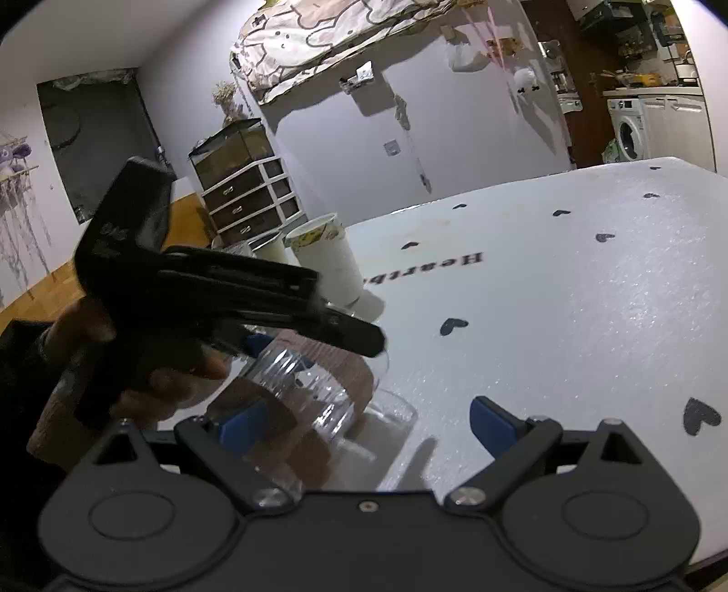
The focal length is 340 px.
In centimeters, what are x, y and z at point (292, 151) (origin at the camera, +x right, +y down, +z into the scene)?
(-32.5, -68.2, 126.0)

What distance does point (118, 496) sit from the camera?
0.044 metres

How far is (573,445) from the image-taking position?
74 mm

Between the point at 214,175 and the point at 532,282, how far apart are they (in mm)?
1346

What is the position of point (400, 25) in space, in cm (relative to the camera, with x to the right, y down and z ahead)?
(10.0, -101.0, 85.0)

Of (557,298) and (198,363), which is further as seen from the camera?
(557,298)

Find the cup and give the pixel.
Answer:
(314, 387)

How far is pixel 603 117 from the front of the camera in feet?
7.047

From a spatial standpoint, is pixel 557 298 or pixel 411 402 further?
pixel 557 298

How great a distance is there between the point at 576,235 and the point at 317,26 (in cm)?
122.8

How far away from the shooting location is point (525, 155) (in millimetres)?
1036

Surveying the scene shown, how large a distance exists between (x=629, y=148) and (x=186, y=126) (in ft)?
10.161

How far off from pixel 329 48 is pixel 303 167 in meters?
0.518

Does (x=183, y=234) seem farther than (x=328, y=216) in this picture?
Yes

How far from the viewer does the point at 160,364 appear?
0.154 m

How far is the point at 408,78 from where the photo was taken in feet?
3.252

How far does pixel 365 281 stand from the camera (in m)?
0.436

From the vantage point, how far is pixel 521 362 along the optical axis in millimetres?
208
